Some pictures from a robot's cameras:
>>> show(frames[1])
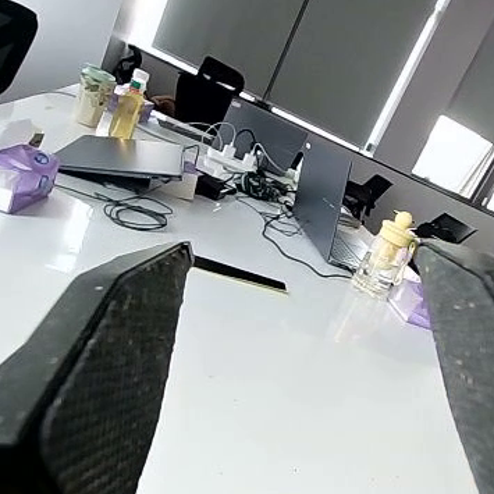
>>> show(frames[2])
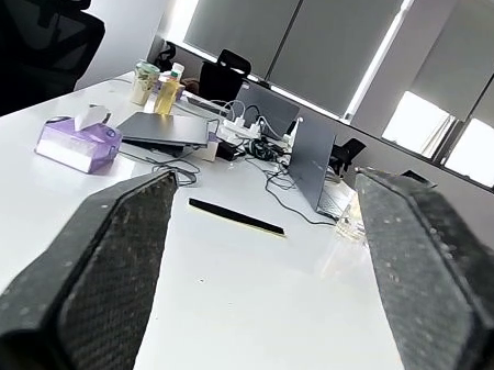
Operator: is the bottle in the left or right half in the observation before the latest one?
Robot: right
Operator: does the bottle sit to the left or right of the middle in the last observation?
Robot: left
